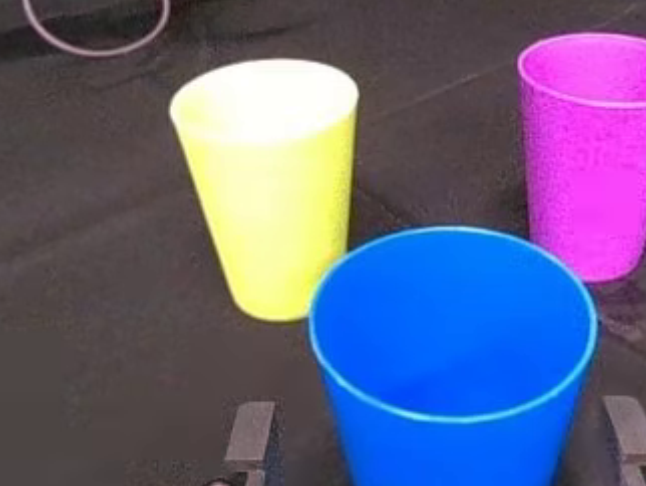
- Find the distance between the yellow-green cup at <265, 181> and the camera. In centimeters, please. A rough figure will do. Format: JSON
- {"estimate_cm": 25}
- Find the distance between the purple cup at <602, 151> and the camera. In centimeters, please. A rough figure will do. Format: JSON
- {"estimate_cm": 27}
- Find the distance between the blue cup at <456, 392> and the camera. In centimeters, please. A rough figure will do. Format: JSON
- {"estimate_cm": 23}
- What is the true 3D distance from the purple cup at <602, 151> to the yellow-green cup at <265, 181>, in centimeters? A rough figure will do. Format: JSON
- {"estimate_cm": 11}
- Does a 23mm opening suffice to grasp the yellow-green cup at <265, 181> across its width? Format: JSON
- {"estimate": false}
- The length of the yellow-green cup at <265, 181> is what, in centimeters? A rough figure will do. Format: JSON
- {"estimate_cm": 10}
